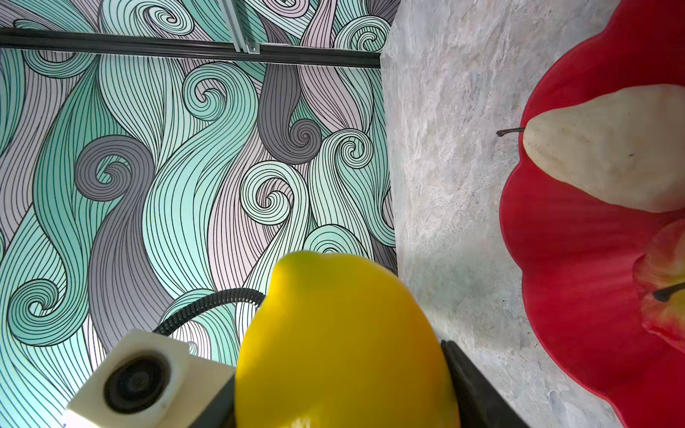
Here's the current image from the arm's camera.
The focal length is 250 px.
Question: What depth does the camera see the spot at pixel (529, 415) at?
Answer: 264 mm.

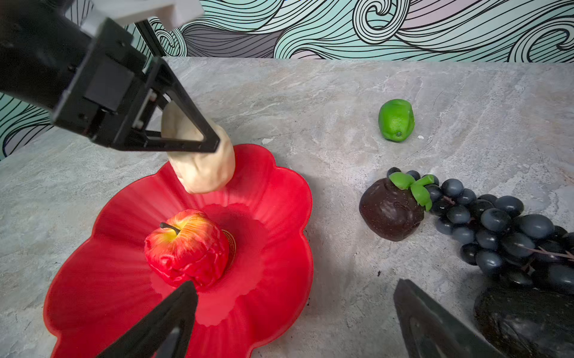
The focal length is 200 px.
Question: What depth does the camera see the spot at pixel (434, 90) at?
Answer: 379 mm.

